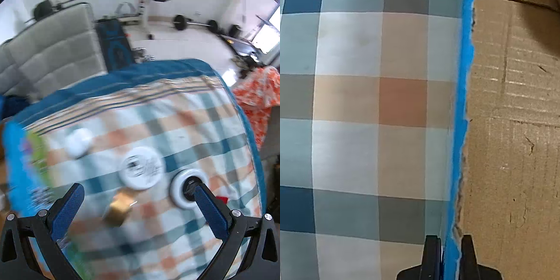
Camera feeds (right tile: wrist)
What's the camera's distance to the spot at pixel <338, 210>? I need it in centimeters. It's 18.4 centimeters away.
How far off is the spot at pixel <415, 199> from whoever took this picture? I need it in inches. Roughly 7.2 inches from the viewpoint.
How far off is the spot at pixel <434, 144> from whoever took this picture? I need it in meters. That's 0.183 meters.
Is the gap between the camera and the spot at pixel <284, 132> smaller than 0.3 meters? Yes
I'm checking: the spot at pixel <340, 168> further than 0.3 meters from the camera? No
